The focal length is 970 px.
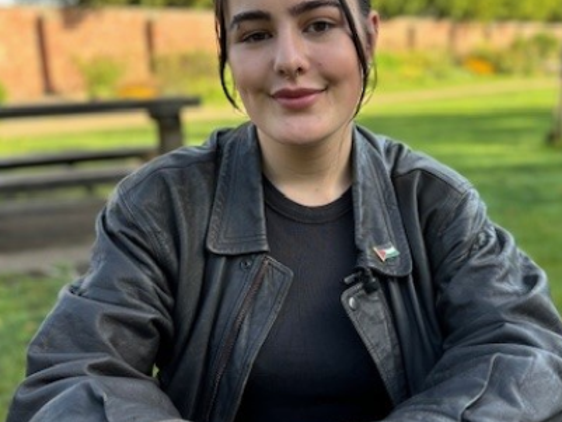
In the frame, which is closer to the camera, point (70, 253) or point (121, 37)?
point (70, 253)

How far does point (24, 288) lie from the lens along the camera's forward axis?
5.32 metres

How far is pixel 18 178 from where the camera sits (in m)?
6.06

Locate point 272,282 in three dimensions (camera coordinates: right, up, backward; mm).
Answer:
(-14, -121, -1641)

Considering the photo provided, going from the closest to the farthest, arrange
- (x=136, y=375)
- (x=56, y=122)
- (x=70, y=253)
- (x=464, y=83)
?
(x=136, y=375)
(x=70, y=253)
(x=56, y=122)
(x=464, y=83)

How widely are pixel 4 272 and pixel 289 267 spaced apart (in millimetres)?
4328

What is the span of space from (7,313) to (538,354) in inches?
151

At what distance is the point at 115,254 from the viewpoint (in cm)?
156

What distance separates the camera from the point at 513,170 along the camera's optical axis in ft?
26.8

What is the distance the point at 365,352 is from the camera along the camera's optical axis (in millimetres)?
1686

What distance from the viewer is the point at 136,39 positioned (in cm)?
1495

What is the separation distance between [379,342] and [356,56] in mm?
482

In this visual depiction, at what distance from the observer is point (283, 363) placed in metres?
1.68

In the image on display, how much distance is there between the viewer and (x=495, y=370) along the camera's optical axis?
139cm

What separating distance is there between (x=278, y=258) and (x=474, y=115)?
34.6 feet

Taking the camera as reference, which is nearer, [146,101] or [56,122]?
[146,101]

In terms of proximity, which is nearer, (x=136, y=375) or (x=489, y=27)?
(x=136, y=375)

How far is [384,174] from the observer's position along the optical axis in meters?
1.74

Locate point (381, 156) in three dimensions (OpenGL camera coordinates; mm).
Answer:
(183, 98, -1768)

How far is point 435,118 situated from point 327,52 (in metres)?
10.3

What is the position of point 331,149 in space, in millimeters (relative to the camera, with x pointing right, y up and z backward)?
(89, 107, -1705)

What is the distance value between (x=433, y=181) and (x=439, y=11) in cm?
1608

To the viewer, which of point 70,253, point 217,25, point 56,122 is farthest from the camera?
point 56,122
